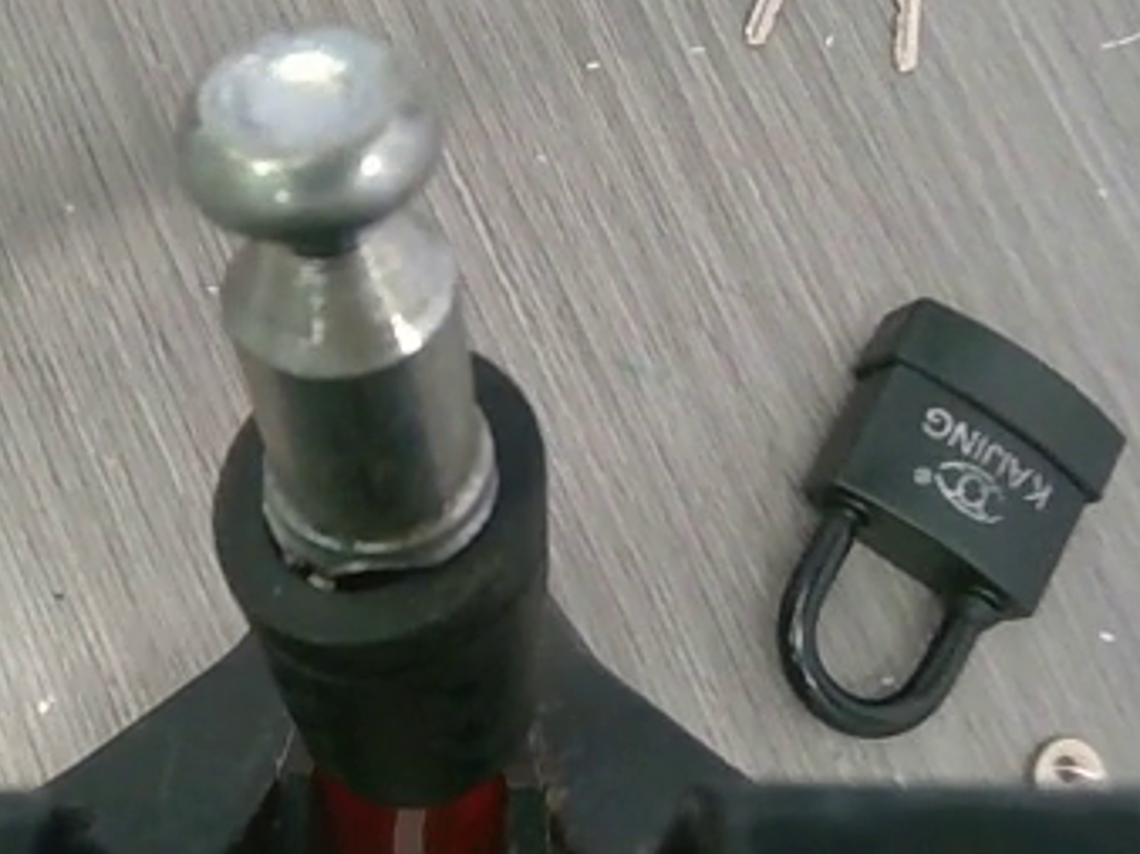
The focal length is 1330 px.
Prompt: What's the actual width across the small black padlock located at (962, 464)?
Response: Probably around 5.3 centimetres.

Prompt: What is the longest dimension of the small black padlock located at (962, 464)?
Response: 8.7 centimetres end to end.

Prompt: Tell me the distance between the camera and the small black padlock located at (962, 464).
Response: About 27.3 centimetres.

